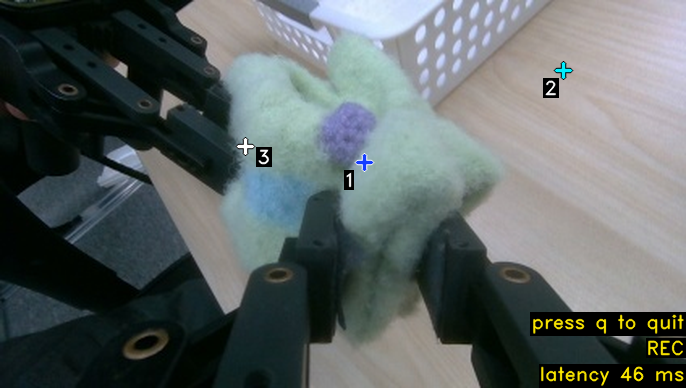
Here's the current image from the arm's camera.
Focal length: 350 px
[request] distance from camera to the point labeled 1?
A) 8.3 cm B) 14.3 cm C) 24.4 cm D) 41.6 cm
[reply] A
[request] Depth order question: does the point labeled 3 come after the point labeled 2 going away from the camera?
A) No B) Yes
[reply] A
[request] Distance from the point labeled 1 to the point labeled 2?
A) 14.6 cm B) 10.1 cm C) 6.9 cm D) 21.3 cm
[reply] D
